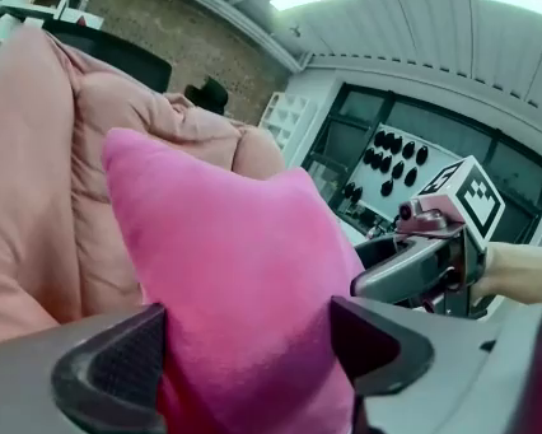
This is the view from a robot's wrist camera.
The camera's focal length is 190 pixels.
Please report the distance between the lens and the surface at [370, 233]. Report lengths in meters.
2.68 m.

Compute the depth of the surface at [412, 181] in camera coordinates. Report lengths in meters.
2.42 m.

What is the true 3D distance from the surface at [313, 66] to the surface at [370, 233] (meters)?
3.16 m.

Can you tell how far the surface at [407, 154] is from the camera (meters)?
2.46 m.

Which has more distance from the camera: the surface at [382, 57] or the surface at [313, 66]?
The surface at [313, 66].

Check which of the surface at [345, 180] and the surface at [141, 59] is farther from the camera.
The surface at [345, 180].

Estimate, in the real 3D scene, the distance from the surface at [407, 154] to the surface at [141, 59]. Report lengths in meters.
3.17 m.

